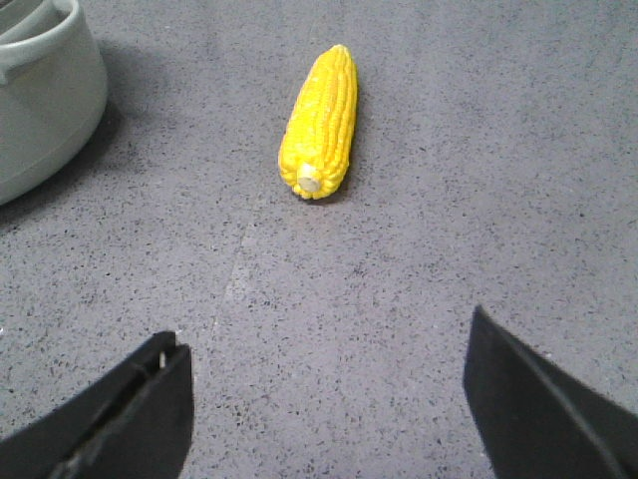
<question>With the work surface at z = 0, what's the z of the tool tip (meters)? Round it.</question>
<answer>I'd estimate 0.16 m.</answer>
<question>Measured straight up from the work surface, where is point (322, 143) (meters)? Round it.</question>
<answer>It's 0.05 m up.</answer>
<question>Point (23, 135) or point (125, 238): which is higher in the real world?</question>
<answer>Point (23, 135) is higher.</answer>
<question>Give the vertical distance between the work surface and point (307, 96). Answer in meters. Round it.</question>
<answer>It's 0.04 m up.</answer>
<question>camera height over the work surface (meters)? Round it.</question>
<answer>It's 0.27 m up.</answer>
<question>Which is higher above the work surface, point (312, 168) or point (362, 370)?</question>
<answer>It's point (312, 168).</answer>
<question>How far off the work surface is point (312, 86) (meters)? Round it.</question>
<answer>Its height is 0.04 m.</answer>
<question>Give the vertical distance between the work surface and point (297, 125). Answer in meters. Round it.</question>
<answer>It's 0.04 m up.</answer>
